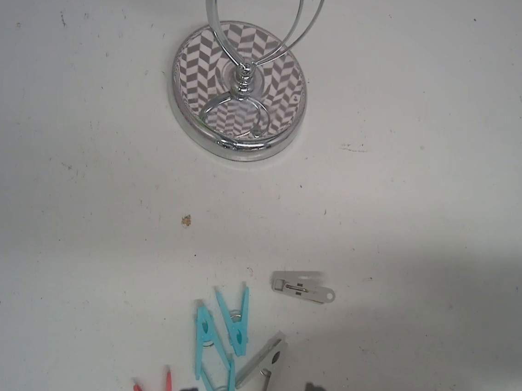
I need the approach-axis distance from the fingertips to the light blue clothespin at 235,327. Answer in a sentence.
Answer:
Depth-wise, along the approach, the light blue clothespin at 235,327 lies in front of the fingers by 0.144 meters.
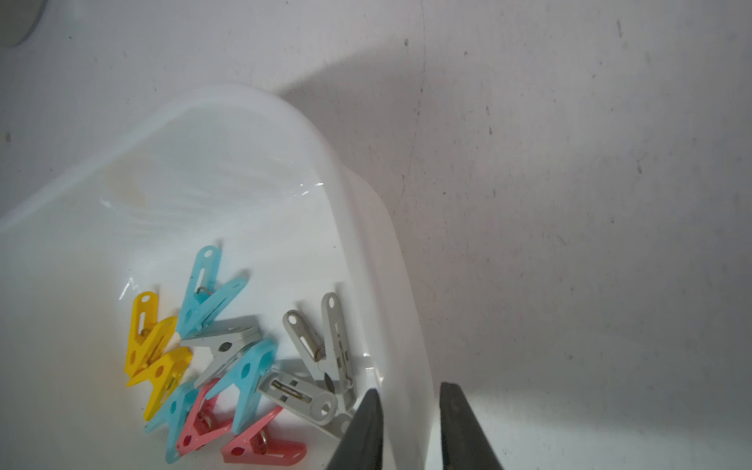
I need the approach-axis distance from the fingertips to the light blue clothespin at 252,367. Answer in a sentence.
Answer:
Depth-wise, along the approach, the light blue clothespin at 252,367 lies in front of the fingers by 0.039 meters.
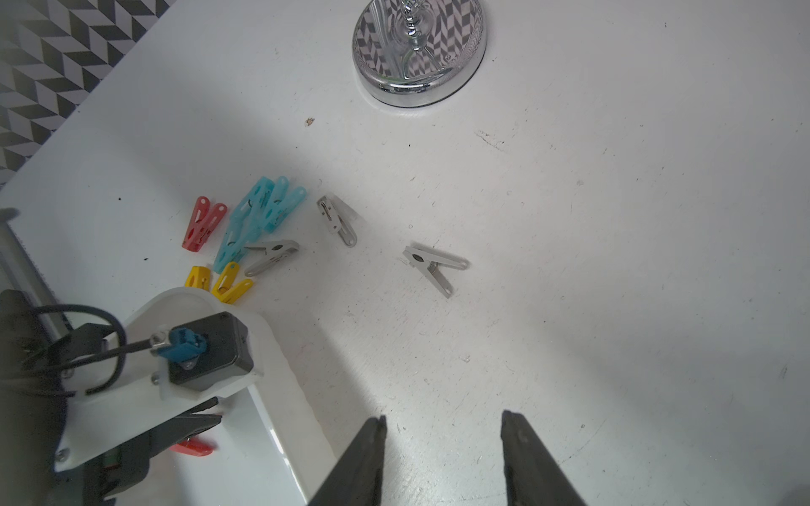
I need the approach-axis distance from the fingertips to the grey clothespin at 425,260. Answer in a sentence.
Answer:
Depth-wise, along the approach, the grey clothespin at 425,260 lies in front of the fingers by 0.163 meters.
